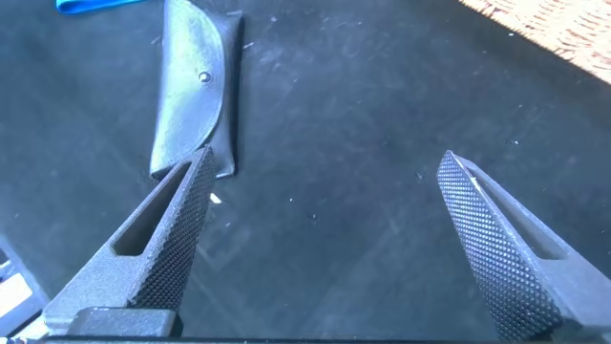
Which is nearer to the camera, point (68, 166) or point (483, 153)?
point (483, 153)

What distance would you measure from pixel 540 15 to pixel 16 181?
51.3cm

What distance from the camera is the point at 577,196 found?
222 millimetres

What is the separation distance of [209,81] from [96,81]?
158mm

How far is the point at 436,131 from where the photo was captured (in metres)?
0.250

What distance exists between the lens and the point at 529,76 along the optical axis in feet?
0.791

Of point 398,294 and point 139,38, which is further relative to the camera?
point 139,38

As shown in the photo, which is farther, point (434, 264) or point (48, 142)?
point (48, 142)

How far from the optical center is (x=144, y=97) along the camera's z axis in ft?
1.039

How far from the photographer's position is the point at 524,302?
7.8 centimetres

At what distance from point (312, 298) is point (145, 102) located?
9.87 inches

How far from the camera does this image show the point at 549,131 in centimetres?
23.2

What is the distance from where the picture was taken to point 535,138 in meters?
0.234

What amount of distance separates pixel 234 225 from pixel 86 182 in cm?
17.1

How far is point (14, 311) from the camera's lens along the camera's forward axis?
351 mm

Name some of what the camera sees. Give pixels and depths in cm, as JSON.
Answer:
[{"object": "black case", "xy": [197, 86], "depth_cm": 26.9}]

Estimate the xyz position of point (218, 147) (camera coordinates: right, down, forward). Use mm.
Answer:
(-75, -24, 272)

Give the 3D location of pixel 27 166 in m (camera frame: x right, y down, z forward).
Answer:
(-0.302, -0.010, 0.335)
